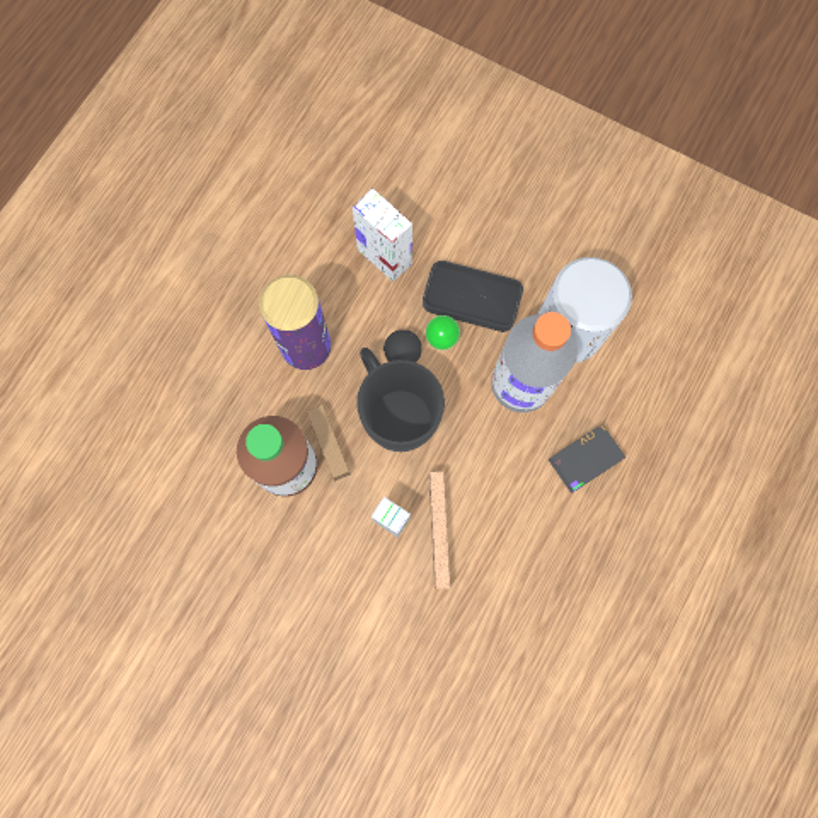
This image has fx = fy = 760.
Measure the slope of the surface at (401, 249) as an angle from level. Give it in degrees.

90°

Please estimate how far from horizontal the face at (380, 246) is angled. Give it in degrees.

90°

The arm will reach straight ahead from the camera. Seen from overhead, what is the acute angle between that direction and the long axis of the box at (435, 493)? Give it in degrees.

5°

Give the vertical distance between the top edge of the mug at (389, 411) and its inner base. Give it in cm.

8 cm

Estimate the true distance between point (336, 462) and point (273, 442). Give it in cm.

12 cm

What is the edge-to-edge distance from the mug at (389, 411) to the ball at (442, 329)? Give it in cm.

4 cm

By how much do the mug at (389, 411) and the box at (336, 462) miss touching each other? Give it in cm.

3 cm

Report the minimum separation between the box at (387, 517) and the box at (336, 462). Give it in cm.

5 cm

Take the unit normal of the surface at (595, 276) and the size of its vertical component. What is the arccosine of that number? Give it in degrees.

0°

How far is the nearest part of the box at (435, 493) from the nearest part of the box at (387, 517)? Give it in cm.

2 cm

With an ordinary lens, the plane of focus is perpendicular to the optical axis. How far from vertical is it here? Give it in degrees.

77°

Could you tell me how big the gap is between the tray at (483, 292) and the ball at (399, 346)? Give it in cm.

4 cm

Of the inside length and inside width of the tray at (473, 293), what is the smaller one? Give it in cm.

5 cm

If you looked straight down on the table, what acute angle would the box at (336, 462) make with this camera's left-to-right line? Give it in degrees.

67°

